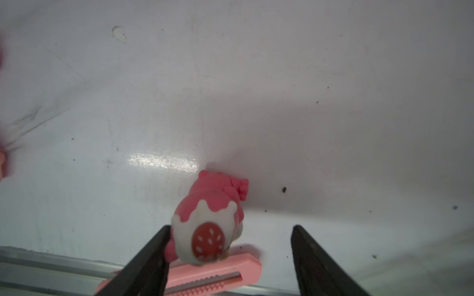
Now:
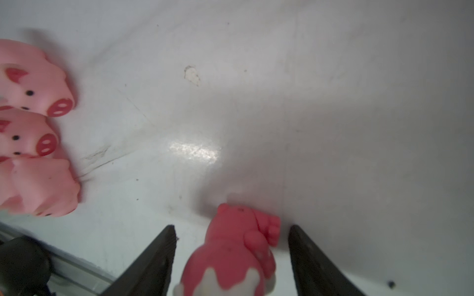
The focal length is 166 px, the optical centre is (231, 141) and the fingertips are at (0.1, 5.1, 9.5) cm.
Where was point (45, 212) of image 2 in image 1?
out of view
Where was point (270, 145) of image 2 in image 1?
[188, 91]
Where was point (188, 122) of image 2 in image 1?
[120, 77]
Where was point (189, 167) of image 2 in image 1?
[124, 119]
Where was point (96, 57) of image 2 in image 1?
[23, 18]
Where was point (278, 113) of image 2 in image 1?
[191, 63]
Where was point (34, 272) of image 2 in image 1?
out of view
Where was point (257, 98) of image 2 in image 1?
[174, 52]
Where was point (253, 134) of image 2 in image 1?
[175, 82]
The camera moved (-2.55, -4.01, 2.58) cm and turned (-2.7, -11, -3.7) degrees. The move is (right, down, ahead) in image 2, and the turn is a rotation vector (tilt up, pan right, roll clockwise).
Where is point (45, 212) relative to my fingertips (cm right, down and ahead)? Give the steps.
Match in image 1: out of view, so can't triangulate
Depth by eye ≈ 11.7 cm
Right of the camera ≈ -13.2 cm
Down from the camera ≈ 4.7 cm
From the fingertips = (right, down, depth) - fingertips = (-13.2, 4.7, 11.7) - (0.1, 5.1, 9.5) = (-13.3, -0.4, 2.2) cm
Between the fingers? no
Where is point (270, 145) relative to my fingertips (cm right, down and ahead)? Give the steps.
Match in image 1: (188, 91)
Lens distortion: small, but non-square pixels can throw off triangulation
Depth by eye ≈ 8.7 cm
Right of the camera = (x - centre x) · depth / focal length = (270 - 231) · 8.7 / 166 = 2.0 cm
Down from the camera = (y - centre y) · depth / focal length = (145 - 141) · 8.7 / 166 = 0.2 cm
From the fingertips = (right, down, depth) - fingertips = (2.0, 0.2, 8.7) - (0.1, 5.1, 9.5) = (1.9, -4.9, -0.8) cm
Between the fingers? no
